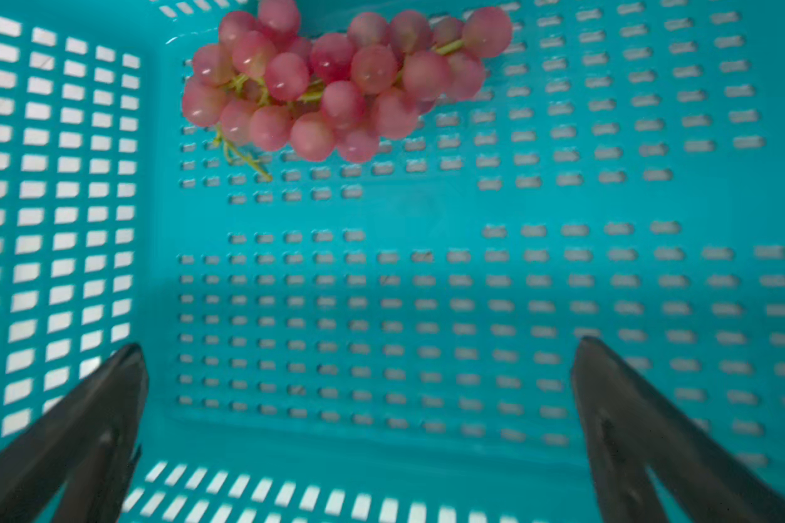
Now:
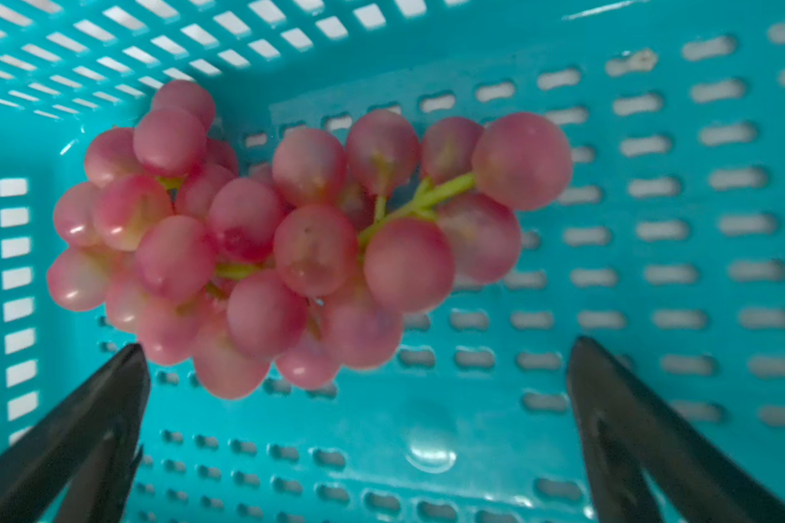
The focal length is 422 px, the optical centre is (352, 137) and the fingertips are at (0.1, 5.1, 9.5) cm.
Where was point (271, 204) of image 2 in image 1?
[348, 45]
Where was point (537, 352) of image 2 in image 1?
[487, 156]
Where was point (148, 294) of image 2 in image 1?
[263, 102]
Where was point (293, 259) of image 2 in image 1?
[363, 69]
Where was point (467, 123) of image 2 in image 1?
[457, 20]
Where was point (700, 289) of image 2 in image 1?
[574, 116]
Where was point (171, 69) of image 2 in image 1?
out of view
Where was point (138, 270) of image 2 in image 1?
[258, 87]
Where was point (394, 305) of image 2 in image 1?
[419, 91]
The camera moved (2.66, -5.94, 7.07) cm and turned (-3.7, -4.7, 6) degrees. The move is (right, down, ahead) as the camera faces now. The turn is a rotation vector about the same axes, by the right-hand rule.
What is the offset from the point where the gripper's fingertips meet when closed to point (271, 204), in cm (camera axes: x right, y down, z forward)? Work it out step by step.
In image 1: (348, 45)
Lens distortion: small, but non-square pixels can throw off triangulation
Estimated depth: about 10.0 cm
Right of the camera = (x - centre x) * depth / focal length = (271 - 352) * 10.0 / 422 = -1.9 cm
Down from the camera = (y - centre y) * depth / focal length = (204 - 137) * 10.0 / 422 = 1.6 cm
From the fingertips = (right, down, depth) - fingertips = (-1.9, 1.6, 10.0) - (0.1, 5.1, 9.5) = (-2.0, -3.5, 0.5) cm
If I closed now, would that point be between the fingertips? no
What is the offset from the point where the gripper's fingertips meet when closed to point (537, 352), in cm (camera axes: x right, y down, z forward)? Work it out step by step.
In image 1: (487, 156)
Lens distortion: small
Without the rotation = (487, 156) rotated by (3.7, 4.7, -6) degrees = (526, 112)
Shift in y = 112 - 352 = -240 px
Pixels from centre = 112 - 137 = -25 px
Depth = (focal length * move down - pixels from centre * move ahead) / shift = (422 * (-5.94) - (-25) * 7.07) / (-240) = (-2506.68 - (-176.75)) / (-240) = -2329.93 / (-240) = 9.7 cm
Right of the camera: about 4.3 cm
Down from the camera: about 4.6 cm
From the fingertips = (right, down, depth) - fingertips = (4.3, 4.6, 9.7) - (0.1, 5.1, 9.5) = (4.2, -0.5, 0.2) cm
If I closed now, would that point be between the fingertips? maybe
